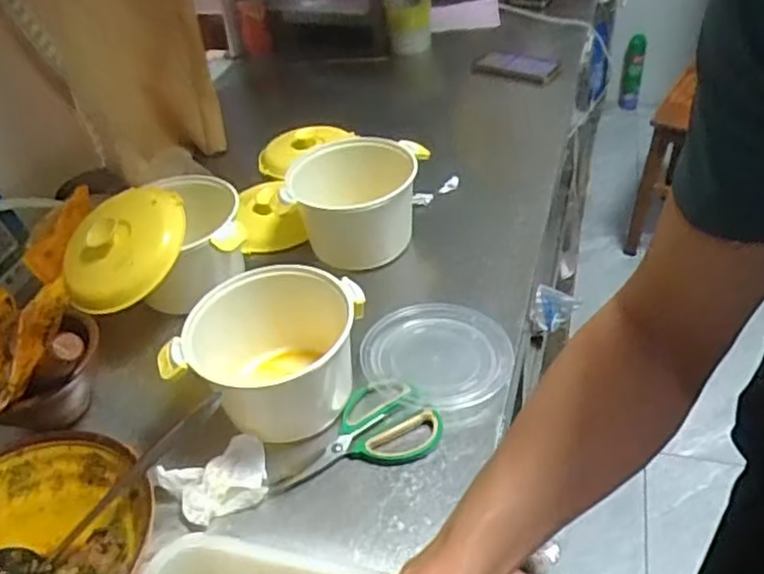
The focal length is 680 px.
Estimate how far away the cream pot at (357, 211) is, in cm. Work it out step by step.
Endpoints: (279, 196), (413, 196)
True size ≈ 18.0 cm
Size in the image = 413 − 279 = 134 px
Depth = focal length × true size / size in the image = 680 × 18.0 / 134 = 91.3 cm
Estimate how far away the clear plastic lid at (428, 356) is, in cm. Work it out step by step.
Endpoints: (359, 356), (515, 356)
True size ≈ 17.7 cm
Size in the image = 515 − 359 = 156 px
Depth = focal length × true size / size in the image = 680 × 17.7 / 156 = 77.2 cm
